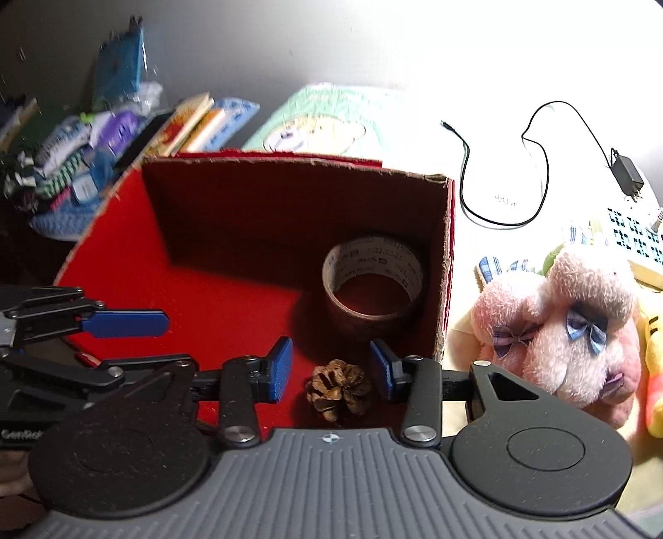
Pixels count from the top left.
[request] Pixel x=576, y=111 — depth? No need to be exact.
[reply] ~0.37 m
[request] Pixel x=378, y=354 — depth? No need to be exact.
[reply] ~0.12 m
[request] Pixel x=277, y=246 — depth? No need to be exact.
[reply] ~0.31 m
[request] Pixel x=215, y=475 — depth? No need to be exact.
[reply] ~0.04 m
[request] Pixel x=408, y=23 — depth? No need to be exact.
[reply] ~0.40 m
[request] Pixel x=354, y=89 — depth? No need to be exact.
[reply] ~0.53 m
